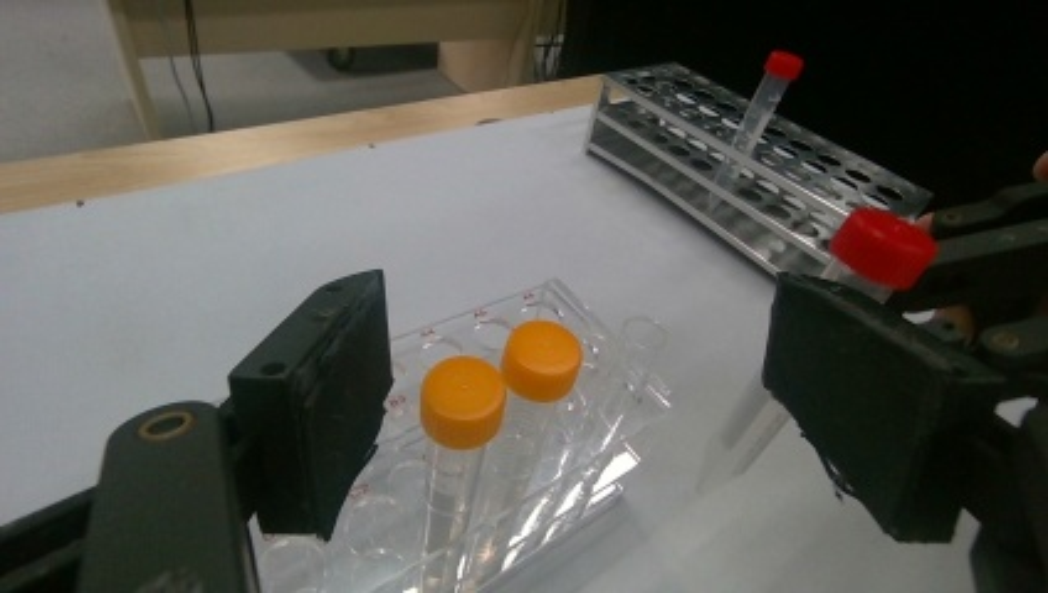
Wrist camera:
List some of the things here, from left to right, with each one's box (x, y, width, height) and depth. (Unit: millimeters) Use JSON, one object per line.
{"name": "clear plastic tube rack", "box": [255, 279, 415, 314], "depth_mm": 150}
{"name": "clear uncapped test tube", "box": [420, 356, 87, 237], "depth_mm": 126}
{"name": "clear uncapped test tube", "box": [462, 319, 121, 272], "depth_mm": 139}
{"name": "clear uncapped test tube", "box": [531, 316, 139, 230], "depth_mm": 208}
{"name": "metal test tube rack", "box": [586, 64, 346, 210], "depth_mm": 462}
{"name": "clear uncapped test tube", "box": [699, 208, 238, 284], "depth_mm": 125}
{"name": "clear uncapped test tube", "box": [714, 49, 89, 141], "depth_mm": 342}

